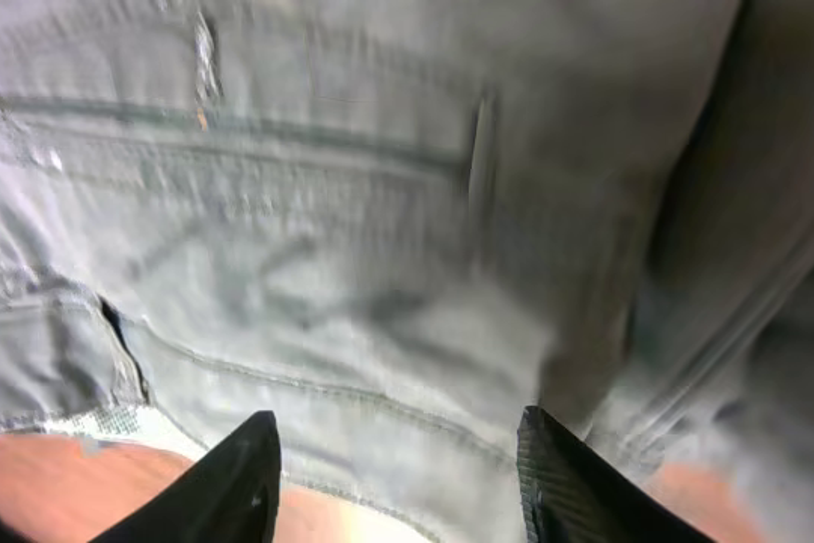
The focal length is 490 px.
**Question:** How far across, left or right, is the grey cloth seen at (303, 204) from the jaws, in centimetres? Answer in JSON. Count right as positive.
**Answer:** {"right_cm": -2.7}

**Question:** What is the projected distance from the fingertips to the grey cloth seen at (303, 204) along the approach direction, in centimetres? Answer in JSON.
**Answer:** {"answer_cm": 6.8}

